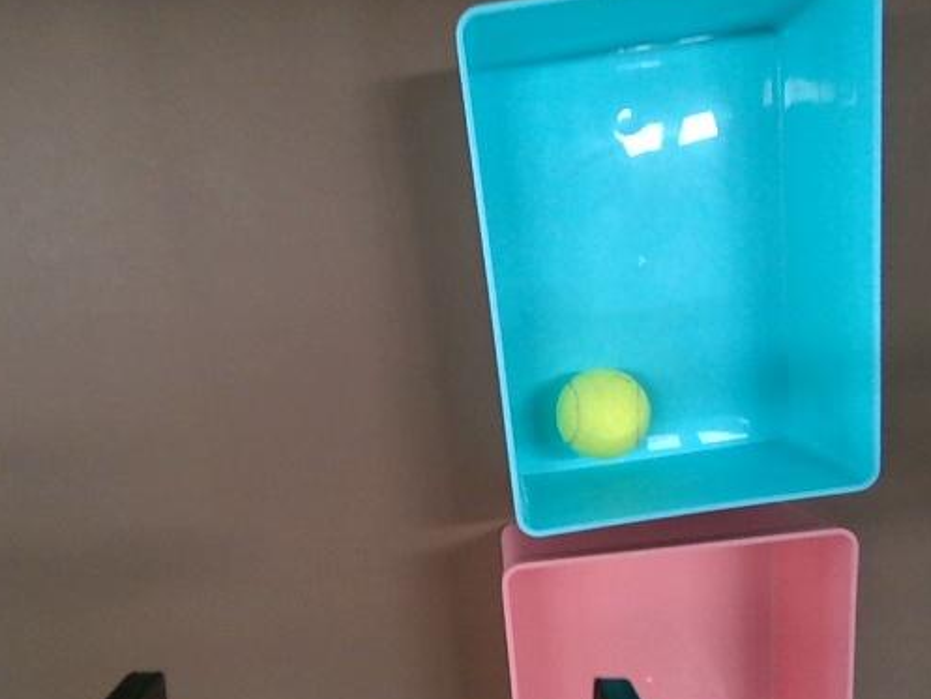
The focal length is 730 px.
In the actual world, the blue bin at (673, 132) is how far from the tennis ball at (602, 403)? 202 millimetres
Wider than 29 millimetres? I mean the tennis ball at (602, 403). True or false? true
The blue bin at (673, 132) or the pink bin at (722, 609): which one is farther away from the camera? the pink bin
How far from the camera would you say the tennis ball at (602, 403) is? 515 millimetres
